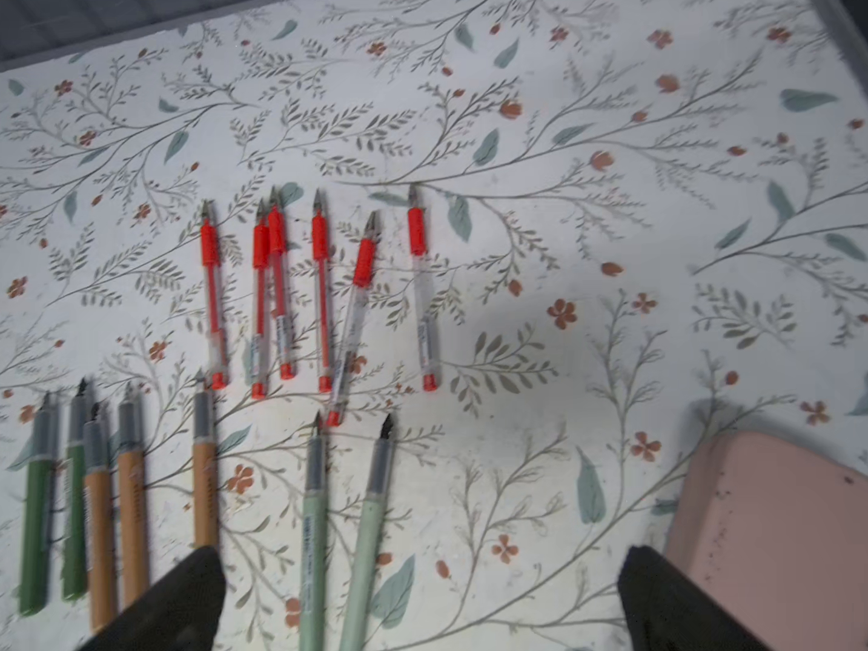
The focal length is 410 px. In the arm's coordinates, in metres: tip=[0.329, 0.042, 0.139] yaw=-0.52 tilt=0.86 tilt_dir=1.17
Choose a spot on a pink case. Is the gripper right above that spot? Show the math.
Pink case: at (785, 548)
Going straight down, the gripper lands at: (462, 543)
Offset right in the image ≈ 0.134 m
Offset up in the image ≈ 0.002 m
Image right, in the arm's axes = (cos(yaw), sin(yaw)) = (cos(-0.52), sin(-0.52)) = (0.868, -0.497)
Image up, in the arm's axes = (-sin(yaw), cos(yaw)) = (0.497, 0.868)
Move = offset right · image right + offset up · image up = 0.134 · (0.868, -0.497) + 0.002 · (0.497, 0.868) = (0.117, -0.065) m
New position = tip + move = (0.329, 0.042) + (0.117, -0.065) = (0.446, -0.023) m
Distance to move = √(0.117² + (-0.065)²) = 0.134 m
Lined up (within 0.02 m)? 0.134 ≥ 0.02, so no
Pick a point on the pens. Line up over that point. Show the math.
Pens: at (129, 504)
Going straight down, the gripper lands at: (462, 543)
Offset right in the image ≈ -0.191 m
Offset up in the image ≈ 0.015 m
Image right, in the arm's axes = (cos(yaw), sin(yaw)) = (cos(-0.52), sin(-0.52)) = (0.868, -0.497)
Image up, in the arm's axes = (-sin(yaw), cos(yaw)) = (0.497, 0.868)
Move = offset right · image right + offset up · image up = -0.191 · (0.868, -0.497) + 0.015 · (0.497, 0.868) = (-0.158, 0.108) m
New position = tip + move = (0.329, 0.042) + (-0.158, 0.108) = (0.171, 0.150) m
Distance to move = √((-0.158)² + 0.108²) = 0.191 m
Lined up before moving (within 0.02 m)? 0.191 ≥ 0.02, so no
